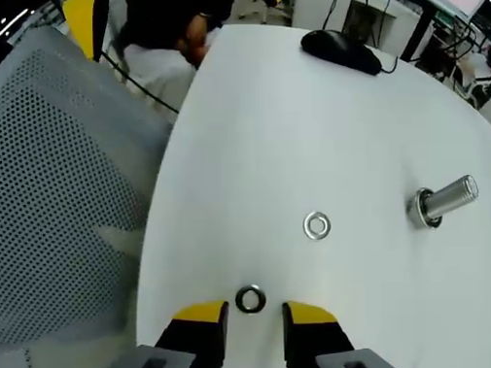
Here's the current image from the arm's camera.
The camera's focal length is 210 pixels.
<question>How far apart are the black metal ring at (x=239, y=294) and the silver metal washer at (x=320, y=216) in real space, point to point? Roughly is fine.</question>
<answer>Roughly 75 mm.</answer>
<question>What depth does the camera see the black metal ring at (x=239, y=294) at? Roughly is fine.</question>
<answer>That's 123 mm.</answer>
